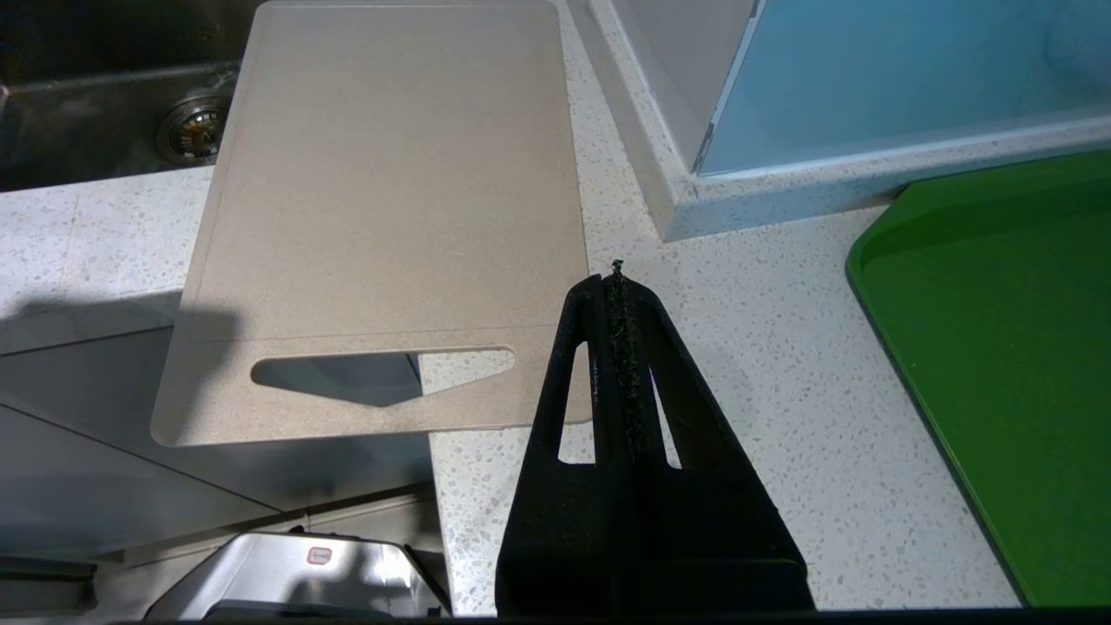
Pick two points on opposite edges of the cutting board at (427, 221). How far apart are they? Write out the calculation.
Real size ≈ 25.5 cm
Edge pixels: (201, 223), (581, 221)
Size in the image = √((581 − 201)² + (223 − 221)²) = 380 px
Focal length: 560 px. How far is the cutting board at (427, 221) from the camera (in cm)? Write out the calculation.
Distance from the camera = focal length × real size ÷ size in the image = 560 × 25.5 ÷ 380 = 37.6 cm
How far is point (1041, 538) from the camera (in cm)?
30.6
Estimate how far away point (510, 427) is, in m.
0.321
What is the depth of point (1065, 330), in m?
0.373
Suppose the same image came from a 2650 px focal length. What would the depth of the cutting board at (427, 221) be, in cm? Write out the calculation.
Distance from the camera = focal length × real size ÷ size in the image = 2650 × 25.5 ÷ 380 = 177.8 cm
